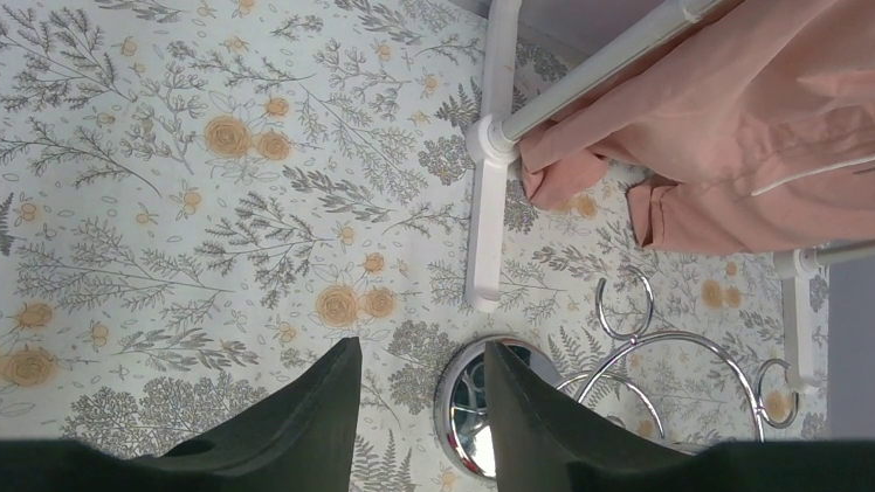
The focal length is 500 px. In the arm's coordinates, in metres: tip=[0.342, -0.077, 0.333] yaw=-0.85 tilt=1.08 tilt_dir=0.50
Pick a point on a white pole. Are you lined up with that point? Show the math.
White pole: pixel (558, 94)
Where the gripper would land, going straight down: (286, 361)
Error right in the picture ≈ 0.202 m
Error up in the picture ≈ 0.231 m
Picture right, in the arm's axes = (cos(yaw), sin(yaw)) = (cos(-0.85), sin(-0.85)) = (0.660, -0.751)
Picture up, in the arm's axes = (-sin(yaw), cos(yaw)) = (0.751, 0.660)
Move = error right × picture right + error up × picture up = 0.202 × (0.660, -0.751) + 0.231 × (0.751, 0.660) = (0.307, 0.001) m
Goal = tip + move = (0.342, -0.077) + (0.307, 0.001) = (0.649, -0.076) m
Distance to move = √(0.307² + 0.001²) = 0.307 m
Lined up (within 0.02 m)? 0.307 ≥ 0.02, so no
